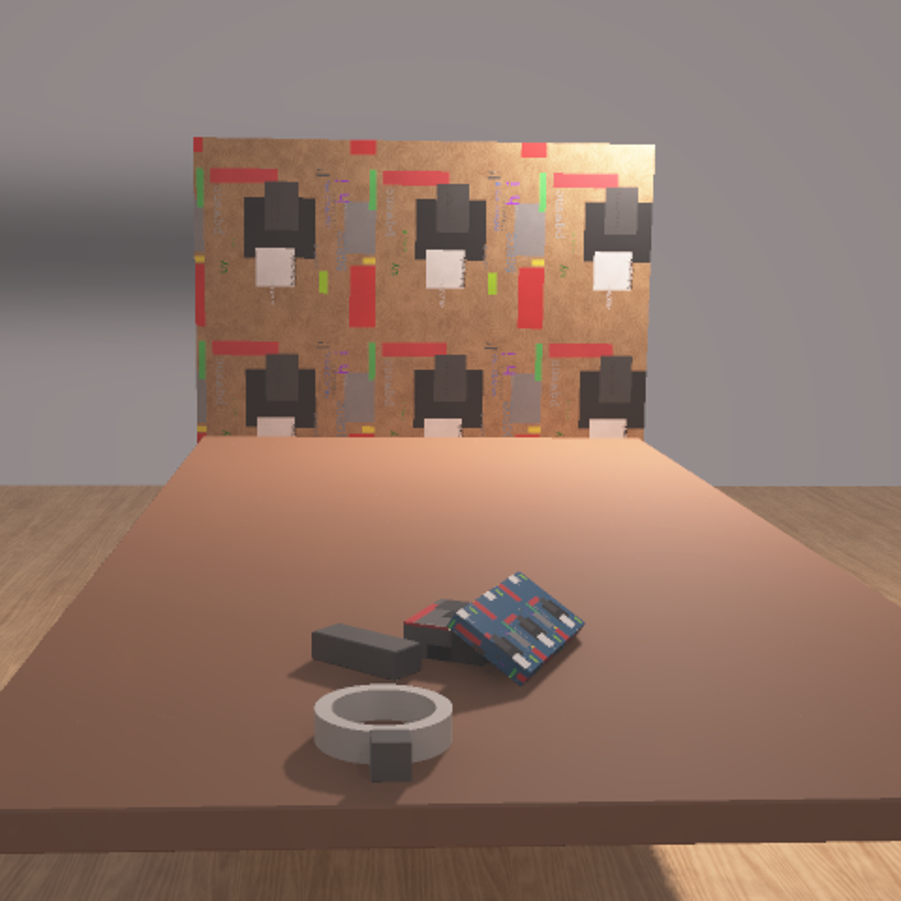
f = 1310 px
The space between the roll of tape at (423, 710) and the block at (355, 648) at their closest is 0.077 metres.
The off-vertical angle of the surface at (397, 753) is 0 deg.
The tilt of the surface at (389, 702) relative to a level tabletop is 90 deg.
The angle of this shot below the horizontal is 9 deg.
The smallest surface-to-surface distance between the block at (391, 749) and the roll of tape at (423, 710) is 0.005 metres.
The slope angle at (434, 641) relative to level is 90 deg.
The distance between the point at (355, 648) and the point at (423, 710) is 0.141 metres.
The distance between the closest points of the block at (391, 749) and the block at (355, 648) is 0.181 metres.
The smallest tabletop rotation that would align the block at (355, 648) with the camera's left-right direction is 37 deg.
